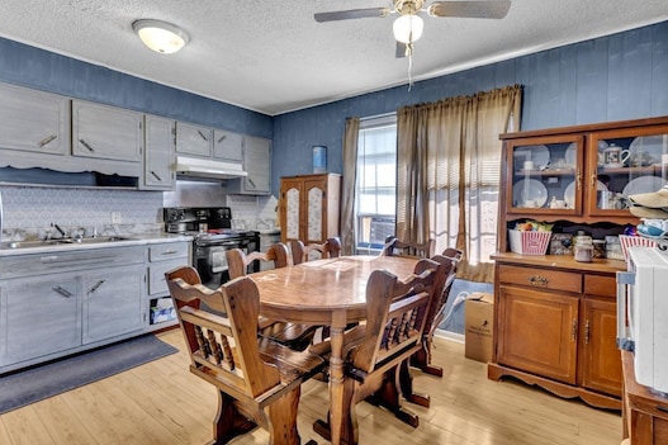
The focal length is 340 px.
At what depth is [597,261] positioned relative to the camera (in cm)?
220

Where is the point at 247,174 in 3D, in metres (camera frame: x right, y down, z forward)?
(-1.10, -0.64, 4.50)

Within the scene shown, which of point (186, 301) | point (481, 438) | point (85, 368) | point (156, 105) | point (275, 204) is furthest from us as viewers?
point (275, 204)

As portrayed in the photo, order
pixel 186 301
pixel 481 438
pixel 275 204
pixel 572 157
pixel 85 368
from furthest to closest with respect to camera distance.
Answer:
pixel 275 204, pixel 85 368, pixel 572 157, pixel 481 438, pixel 186 301

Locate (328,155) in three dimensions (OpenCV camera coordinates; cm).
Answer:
(-5, -86, 431)

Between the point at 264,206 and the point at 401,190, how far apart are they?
7.60 ft

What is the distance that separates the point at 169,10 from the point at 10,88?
156 centimetres

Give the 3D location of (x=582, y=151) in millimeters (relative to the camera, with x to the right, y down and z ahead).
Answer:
(1720, -492, 2228)

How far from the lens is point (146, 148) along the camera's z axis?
3612 millimetres

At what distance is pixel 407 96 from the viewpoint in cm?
353

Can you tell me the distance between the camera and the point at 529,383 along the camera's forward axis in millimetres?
2313

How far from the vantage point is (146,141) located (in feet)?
11.8

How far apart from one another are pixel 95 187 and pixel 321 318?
2.96 m

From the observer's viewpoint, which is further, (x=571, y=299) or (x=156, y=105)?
(x=156, y=105)

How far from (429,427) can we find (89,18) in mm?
3490

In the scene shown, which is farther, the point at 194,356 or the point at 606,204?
the point at 606,204

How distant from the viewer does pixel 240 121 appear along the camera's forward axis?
4.59 metres

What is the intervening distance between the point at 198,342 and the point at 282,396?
0.46m

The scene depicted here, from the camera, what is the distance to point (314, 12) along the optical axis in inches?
88.0

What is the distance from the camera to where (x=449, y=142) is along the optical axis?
3140 mm

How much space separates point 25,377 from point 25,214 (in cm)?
134

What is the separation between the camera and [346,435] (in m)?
1.81

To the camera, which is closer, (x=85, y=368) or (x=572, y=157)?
(x=572, y=157)
